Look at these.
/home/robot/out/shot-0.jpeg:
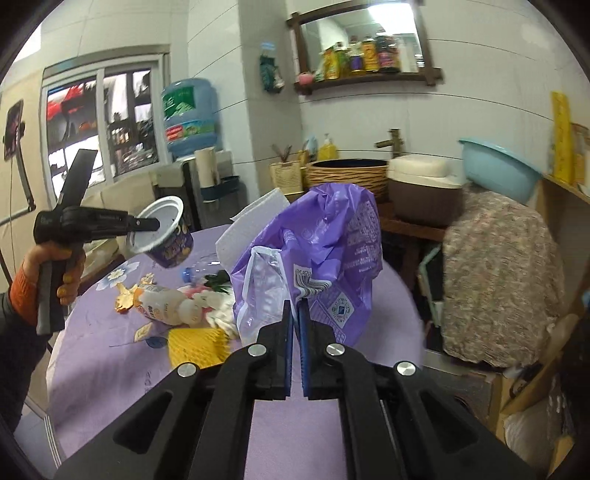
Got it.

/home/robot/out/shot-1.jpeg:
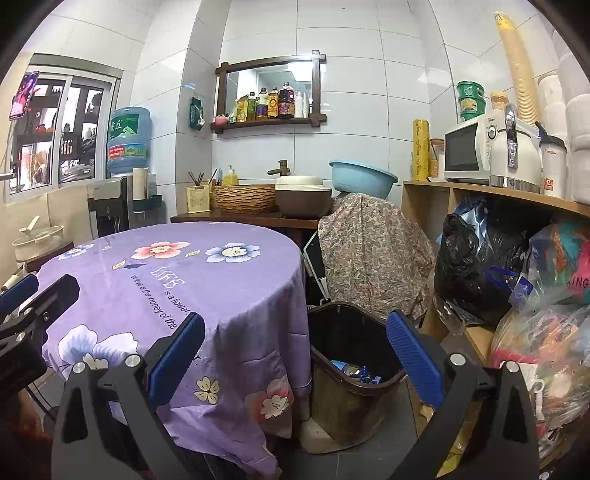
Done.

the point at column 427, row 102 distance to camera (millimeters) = 1047
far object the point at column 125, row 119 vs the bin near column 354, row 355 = point at column 125, row 119
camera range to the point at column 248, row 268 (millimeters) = 422
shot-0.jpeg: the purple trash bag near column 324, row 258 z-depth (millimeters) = 142
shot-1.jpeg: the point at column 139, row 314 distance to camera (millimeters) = 247
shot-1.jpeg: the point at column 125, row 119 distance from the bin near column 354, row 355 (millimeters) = 1482
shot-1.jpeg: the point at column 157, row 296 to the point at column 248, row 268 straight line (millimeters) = 181
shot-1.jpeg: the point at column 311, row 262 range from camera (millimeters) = 1017
